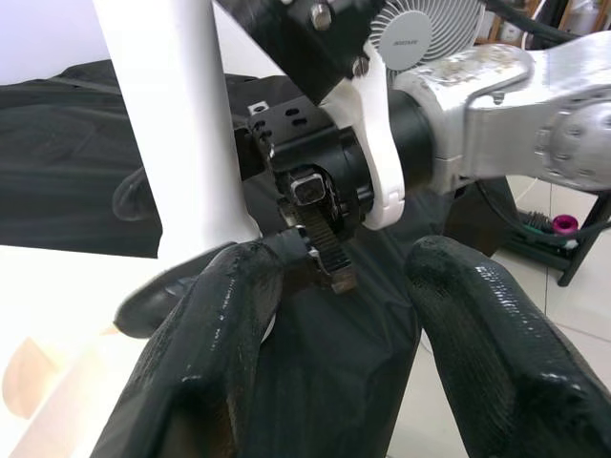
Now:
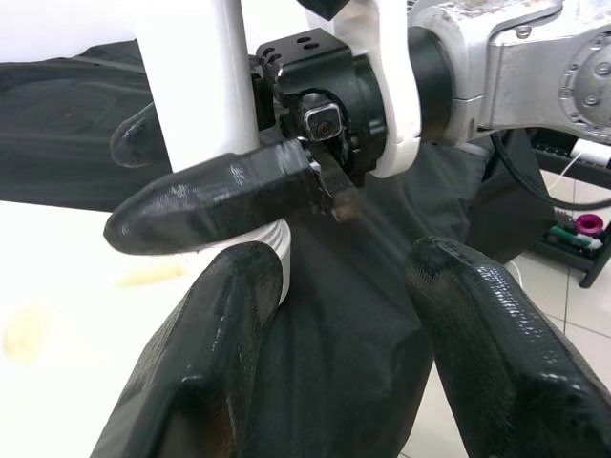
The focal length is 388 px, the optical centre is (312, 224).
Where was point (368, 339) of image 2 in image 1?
[344, 370]
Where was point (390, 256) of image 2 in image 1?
[365, 285]
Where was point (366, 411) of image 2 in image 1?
[341, 441]
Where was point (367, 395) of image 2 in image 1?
[342, 426]
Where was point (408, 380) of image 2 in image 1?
[380, 408]
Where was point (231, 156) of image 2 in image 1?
moved
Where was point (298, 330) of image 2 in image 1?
[278, 364]
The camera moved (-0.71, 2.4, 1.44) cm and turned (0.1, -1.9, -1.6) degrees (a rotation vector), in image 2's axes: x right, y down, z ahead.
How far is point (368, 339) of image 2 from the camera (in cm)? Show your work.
Match in image 1: (344, 370)
Lens distortion: small
With the camera's turn undone = (344, 370) rotated by (-0.1, 1.9, 1.6) degrees = (353, 372)
Shift in y = 372 - 339 = 33 px
Pixels from centre = 372 - 224 = 148 px
Depth = (focal length × move down - pixels from centre × move ahead) / shift = (388 × 2.4 - 148 × 1.44) / 33 = (931.2 - 213.12) / 33 = 718.08 / 33 = 21.8 cm
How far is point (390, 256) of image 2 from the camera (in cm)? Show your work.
Match in image 1: (365, 285)
Lens distortion: small
With the camera's turn undone = (365, 285) rotated by (-0.1, 1.9, 1.6) degrees = (376, 288)
Shift in y = 288 - 256 = 32 px
Pixels from centre = 288 - 224 = 64 px
Depth = (focal length × move down - pixels from centre × move ahead) / shift = (388 × 2.4 - 64 × 1.44) / 32 = (931.2 - 92.16) / 32 = 839.04 / 32 = 26.2 cm
